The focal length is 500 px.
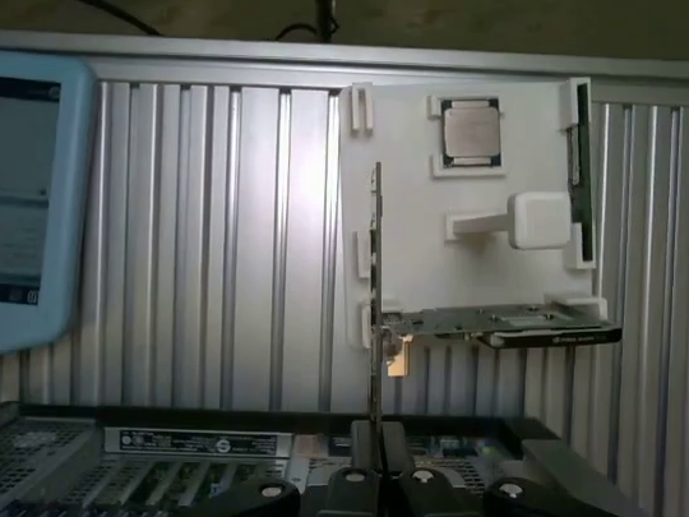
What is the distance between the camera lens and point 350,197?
391 millimetres

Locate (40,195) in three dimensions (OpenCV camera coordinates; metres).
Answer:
(-0.222, -0.046, 0.361)

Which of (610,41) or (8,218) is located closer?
(8,218)

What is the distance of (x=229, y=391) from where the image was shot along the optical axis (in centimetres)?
39.9

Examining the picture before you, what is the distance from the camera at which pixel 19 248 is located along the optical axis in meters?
0.360

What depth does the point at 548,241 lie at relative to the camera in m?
0.253

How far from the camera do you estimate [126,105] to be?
39.2 centimetres

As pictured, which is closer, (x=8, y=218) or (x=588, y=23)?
(x=8, y=218)

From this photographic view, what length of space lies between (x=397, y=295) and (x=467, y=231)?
0.077m

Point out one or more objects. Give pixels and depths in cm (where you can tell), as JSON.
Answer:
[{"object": "ram", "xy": [374, 282]}, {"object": "white parts holder", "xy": [444, 255], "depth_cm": 39.4}, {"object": "open computer case", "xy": [189, 460], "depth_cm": 37.4}]

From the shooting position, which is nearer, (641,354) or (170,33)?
(641,354)

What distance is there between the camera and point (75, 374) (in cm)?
39.2

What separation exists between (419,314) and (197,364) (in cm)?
17.9

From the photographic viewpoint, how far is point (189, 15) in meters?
1.249

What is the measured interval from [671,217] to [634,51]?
44.20 inches

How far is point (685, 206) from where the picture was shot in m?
0.411

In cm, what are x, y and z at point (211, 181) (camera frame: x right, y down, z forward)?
(-10.6, -6.1, 39.7)

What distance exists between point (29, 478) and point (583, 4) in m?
1.503
